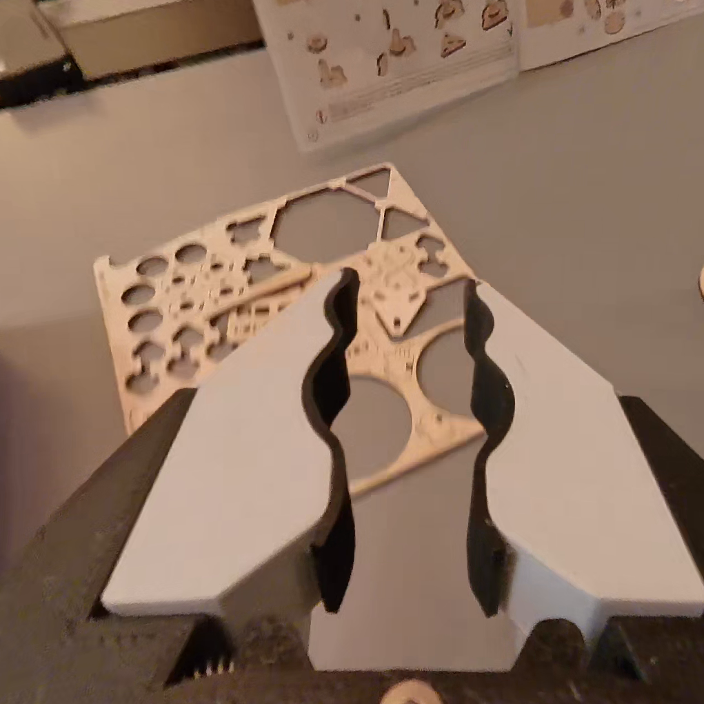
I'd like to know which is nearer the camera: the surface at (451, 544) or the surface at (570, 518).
the surface at (570, 518)
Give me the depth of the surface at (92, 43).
481 millimetres
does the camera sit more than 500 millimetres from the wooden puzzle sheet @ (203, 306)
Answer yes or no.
no
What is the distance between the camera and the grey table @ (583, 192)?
311 millimetres
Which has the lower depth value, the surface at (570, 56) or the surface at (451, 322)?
the surface at (451, 322)
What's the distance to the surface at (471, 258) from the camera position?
295 millimetres
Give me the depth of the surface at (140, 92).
428 millimetres
